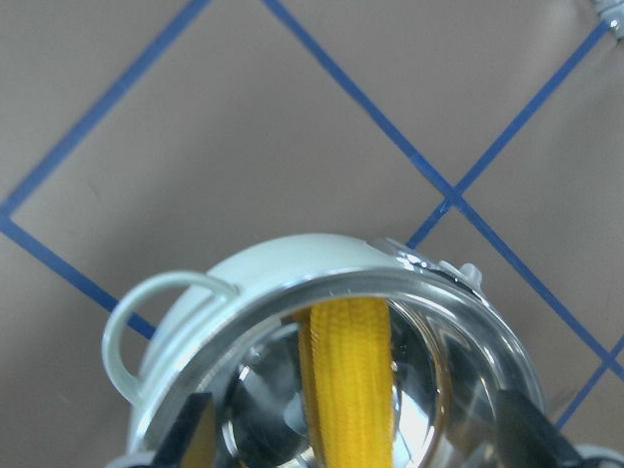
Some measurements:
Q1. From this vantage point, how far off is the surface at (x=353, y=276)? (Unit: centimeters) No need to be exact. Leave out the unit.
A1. 21

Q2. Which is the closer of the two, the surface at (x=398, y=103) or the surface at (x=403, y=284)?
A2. surface at (x=403, y=284)

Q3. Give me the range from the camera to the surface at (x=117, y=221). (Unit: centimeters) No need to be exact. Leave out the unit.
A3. 30

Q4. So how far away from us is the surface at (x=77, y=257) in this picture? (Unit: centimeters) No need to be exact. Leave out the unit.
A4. 30

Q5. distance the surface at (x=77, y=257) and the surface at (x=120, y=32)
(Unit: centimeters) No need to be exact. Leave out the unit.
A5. 15

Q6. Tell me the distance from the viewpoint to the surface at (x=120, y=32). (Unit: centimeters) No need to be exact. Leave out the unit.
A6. 29

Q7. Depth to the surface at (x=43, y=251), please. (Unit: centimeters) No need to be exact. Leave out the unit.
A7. 30

